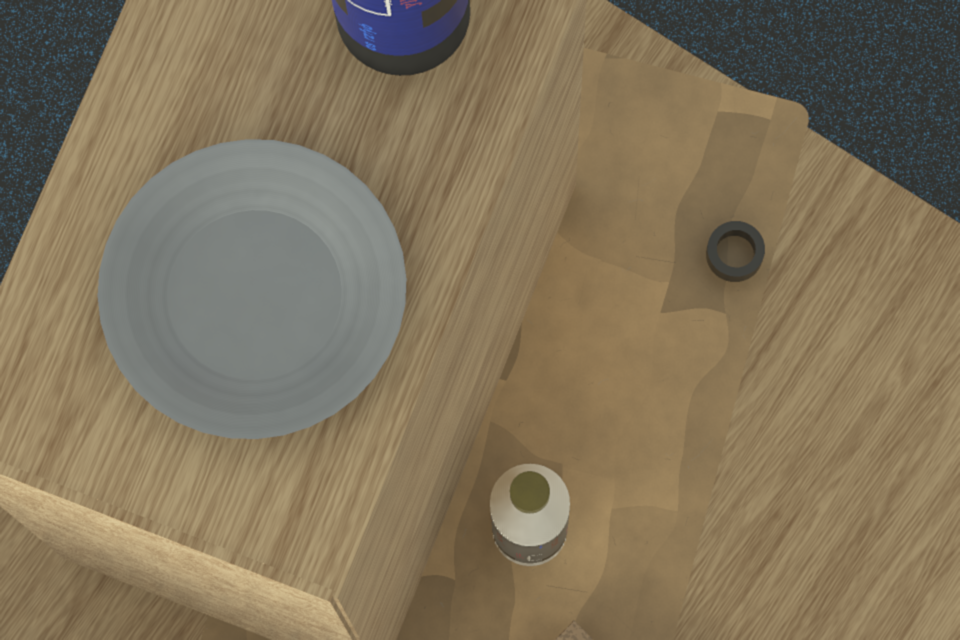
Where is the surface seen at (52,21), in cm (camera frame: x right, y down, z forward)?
(-47.6, -33.2, 292.8)

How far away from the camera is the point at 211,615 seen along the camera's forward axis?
2108mm

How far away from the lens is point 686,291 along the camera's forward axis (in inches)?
85.48

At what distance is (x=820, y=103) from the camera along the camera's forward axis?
2889 mm

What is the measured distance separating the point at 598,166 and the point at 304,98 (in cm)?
54.1

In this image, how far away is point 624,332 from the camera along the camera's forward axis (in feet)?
7.100

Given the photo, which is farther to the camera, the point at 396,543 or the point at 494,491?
the point at 494,491

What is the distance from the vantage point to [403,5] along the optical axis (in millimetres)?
1577

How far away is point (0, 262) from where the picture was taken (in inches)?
112.80

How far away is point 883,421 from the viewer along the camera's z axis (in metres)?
2.144

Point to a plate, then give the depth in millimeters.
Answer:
(252, 289), 1667 millimeters

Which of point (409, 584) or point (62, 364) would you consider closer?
point (62, 364)

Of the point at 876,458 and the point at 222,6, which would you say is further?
the point at 876,458

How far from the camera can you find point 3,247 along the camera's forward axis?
286.9cm

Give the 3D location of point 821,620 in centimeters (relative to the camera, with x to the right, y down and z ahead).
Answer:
(27.3, 24.1, 210.7)

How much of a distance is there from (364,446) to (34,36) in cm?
140.3

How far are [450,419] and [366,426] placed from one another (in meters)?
0.250

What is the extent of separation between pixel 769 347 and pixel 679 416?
0.310 ft
